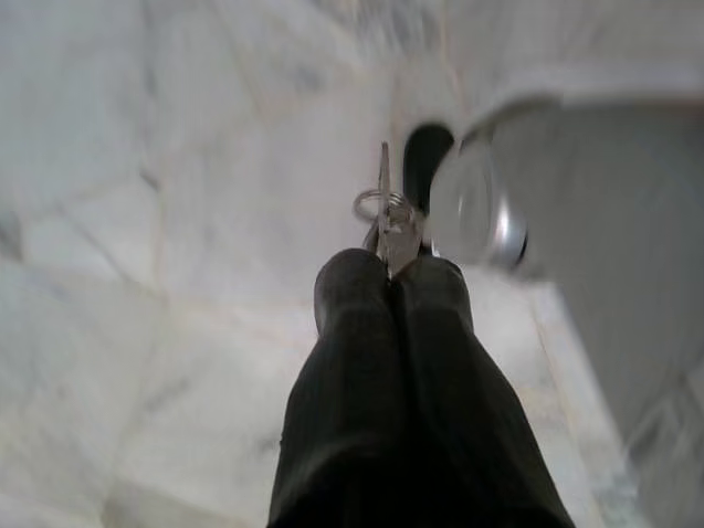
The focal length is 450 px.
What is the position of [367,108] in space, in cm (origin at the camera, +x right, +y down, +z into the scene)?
(2.0, -19.9, 57.3)

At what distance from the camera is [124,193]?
2.043ft

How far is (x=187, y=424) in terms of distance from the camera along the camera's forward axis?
69.2cm

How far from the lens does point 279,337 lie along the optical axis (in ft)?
2.118

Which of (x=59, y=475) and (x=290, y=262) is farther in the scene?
(x=59, y=475)

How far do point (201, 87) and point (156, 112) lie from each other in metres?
0.071

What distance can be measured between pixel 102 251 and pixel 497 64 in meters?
0.595

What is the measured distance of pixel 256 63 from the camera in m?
0.571

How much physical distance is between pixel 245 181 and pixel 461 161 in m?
0.406

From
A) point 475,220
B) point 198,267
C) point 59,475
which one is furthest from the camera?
point 59,475

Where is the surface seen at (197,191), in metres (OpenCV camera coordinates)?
(-0.211, -0.099, 0.613)

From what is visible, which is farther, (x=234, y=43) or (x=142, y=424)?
(x=142, y=424)

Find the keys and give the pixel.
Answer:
(388, 213)

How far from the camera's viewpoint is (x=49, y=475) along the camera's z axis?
0.767m

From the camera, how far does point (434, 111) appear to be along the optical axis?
568mm

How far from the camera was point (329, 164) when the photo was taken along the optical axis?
590 mm

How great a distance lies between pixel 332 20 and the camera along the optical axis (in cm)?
55.5

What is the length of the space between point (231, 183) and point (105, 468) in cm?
52.7
